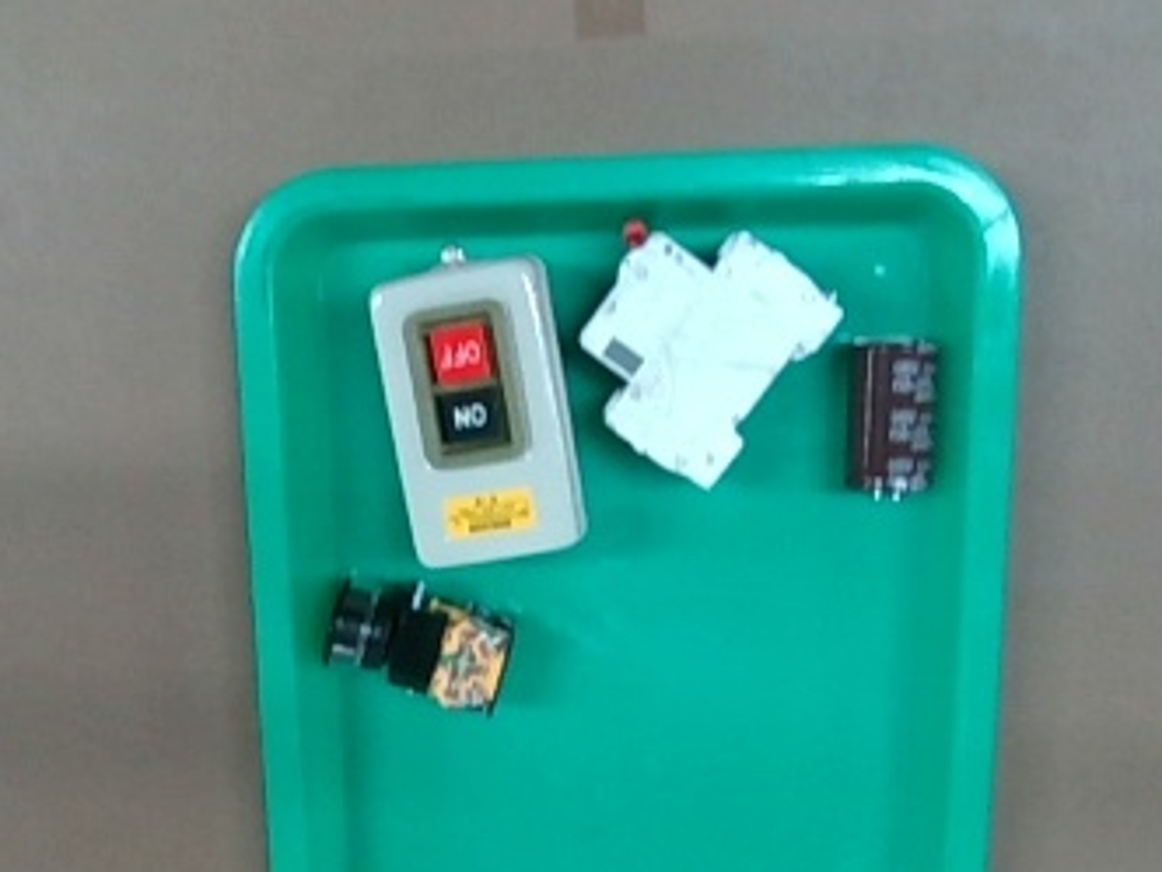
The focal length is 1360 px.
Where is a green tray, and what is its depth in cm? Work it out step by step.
Pixel: (705, 845)
Edge pixels: (253, 605), (1002, 605)
Apparent size = 1002 - 253 = 749 px
Actual size ≈ 26.2 cm
Depth = focal length * actual size / apparent size = 1360 * 26.2 / 749 = 47.6 cm
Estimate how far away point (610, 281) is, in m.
0.471
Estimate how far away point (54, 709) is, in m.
0.544
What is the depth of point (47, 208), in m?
0.498
